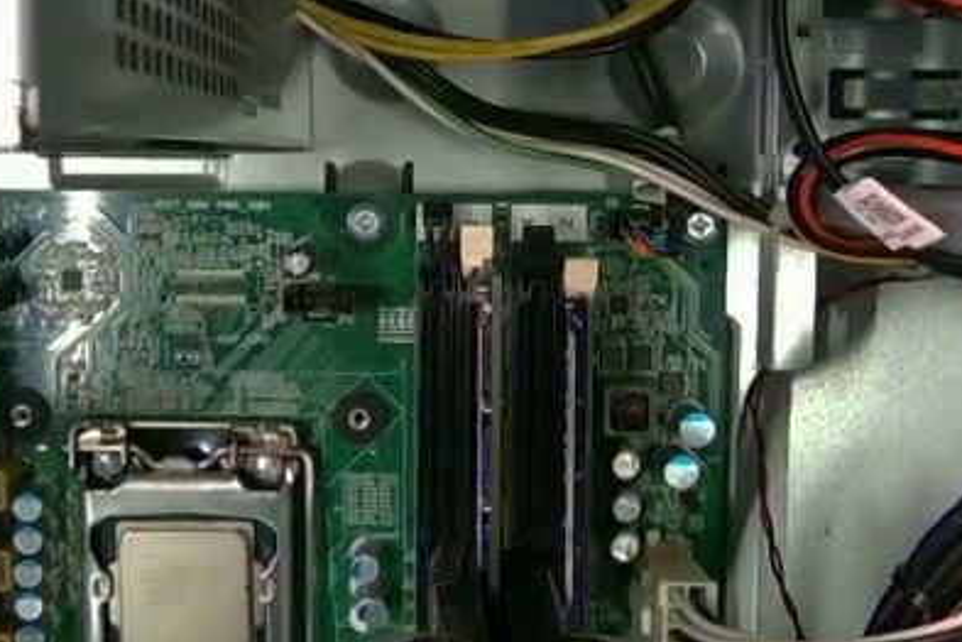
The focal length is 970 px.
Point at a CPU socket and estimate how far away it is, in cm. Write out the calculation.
Location: (197, 574)
Opposite edges: (81, 569), (303, 555)
Size in the image = √((303 − 81)² + (569 − 555)²) = 222 px
Physical size ≈ 4.8 cm
Depth = focal length × physical size ÷ size in the image = 970 × 4.8 ÷ 222 = 21.0 cm
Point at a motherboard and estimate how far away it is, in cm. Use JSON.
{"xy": [37, 456], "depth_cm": 21.4}
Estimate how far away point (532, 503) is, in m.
0.205
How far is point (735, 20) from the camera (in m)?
0.219
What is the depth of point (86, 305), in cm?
21.3
